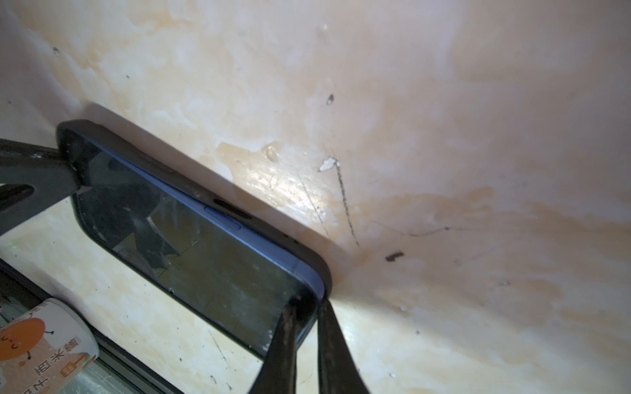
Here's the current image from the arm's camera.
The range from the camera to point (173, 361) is 17.8 centimetres.
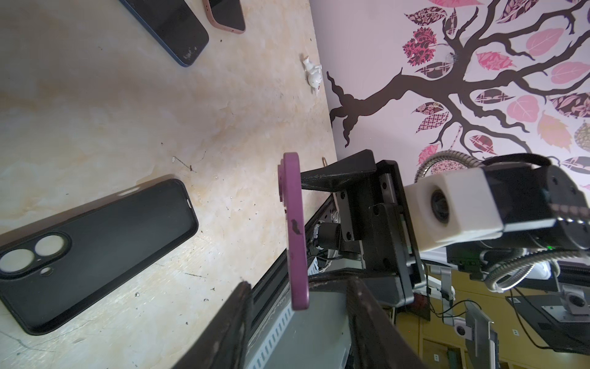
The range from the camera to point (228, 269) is 31.8 centimetres.
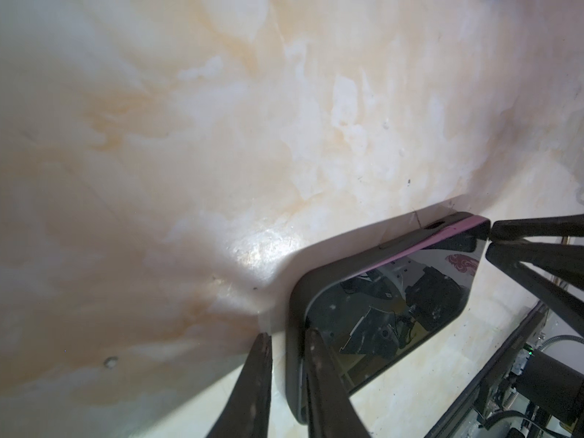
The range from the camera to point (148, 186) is 6.4 centimetres.
